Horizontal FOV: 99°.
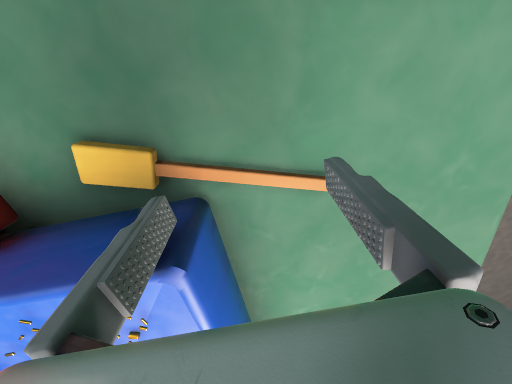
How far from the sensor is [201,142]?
0.182 metres

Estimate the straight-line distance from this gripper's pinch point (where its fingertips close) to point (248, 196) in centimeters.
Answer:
6.2

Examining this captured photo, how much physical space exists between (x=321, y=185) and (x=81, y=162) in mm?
197

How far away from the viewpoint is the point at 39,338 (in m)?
0.067

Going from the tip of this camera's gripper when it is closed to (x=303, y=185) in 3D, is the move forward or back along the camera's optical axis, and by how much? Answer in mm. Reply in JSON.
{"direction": "forward", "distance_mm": 48}

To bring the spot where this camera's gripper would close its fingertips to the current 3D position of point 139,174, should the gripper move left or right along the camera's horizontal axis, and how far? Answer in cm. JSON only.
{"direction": "left", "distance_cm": 8.8}

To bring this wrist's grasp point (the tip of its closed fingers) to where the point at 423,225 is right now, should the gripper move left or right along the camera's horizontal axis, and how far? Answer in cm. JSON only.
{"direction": "right", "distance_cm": 6.2}

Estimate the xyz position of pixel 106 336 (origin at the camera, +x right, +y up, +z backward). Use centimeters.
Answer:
(-5.7, -5.5, -8.4)

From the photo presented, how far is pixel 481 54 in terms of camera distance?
0.158 m

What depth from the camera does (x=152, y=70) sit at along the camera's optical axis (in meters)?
0.156

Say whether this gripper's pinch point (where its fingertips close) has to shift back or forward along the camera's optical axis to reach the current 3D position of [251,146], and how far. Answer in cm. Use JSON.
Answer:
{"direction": "forward", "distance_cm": 3.8}

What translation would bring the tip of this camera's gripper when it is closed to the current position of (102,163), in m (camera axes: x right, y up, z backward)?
(-0.114, 0.023, -0.027)

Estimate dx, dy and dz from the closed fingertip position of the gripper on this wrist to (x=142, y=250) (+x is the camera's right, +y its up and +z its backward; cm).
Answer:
(-5.0, -2.9, 3.6)

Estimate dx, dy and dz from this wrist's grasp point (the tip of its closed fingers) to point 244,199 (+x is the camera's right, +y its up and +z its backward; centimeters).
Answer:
(-0.4, -0.7, -6.3)

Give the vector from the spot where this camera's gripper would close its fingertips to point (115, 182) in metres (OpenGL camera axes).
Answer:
(-0.109, 0.008, -0.035)

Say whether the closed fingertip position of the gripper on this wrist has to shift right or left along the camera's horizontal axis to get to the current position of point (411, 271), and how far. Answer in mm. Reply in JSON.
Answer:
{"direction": "right", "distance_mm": 57}

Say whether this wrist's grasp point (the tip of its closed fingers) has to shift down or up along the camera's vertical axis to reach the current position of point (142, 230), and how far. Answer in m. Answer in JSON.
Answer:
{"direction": "down", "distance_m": 0.020}

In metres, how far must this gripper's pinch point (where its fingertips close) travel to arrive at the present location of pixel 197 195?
0.076
